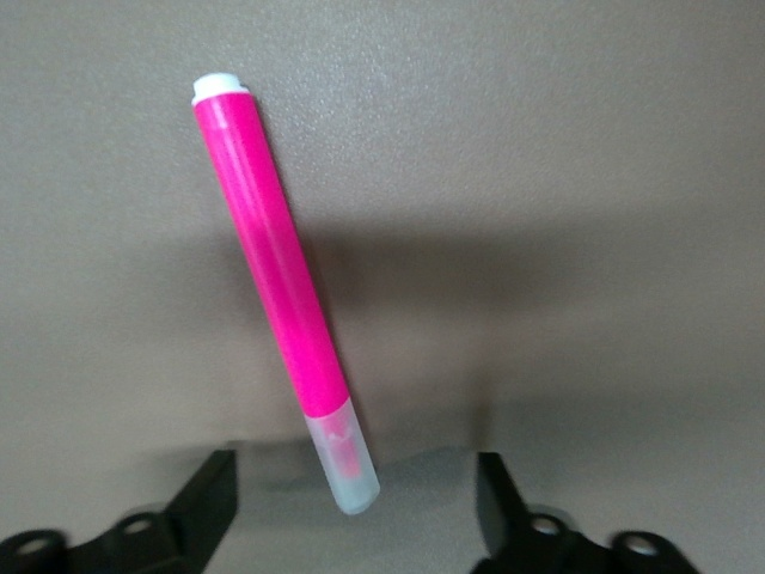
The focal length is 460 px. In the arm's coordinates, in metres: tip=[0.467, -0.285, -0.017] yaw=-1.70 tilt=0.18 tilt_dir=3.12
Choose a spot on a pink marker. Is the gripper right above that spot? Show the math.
Pink marker: at (224, 104)
Where the gripper would land: (357, 467)
Error right in the image ≈ -0.028 m
Error up in the image ≈ 0.119 m
Image right, in the arm's axes = (cos(yaw), sin(yaw)) = (cos(-1.70), sin(-1.70)) = (-0.129, -0.992)
Image up, in the arm's axes = (-sin(yaw), cos(yaw)) = (0.992, -0.129)
Move = error right × image right + error up × image up = -0.028 × (-0.129, -0.992) + 0.119 × (0.992, -0.129) = (0.122, 0.012) m
New position = tip + move = (0.467, -0.285) + (0.122, 0.012) = (0.589, -0.273) m
Distance to move = √(0.122² + 0.012²) = 0.123 m
Lined up (within 0.02 m)? 0.123 ≥ 0.02, so no
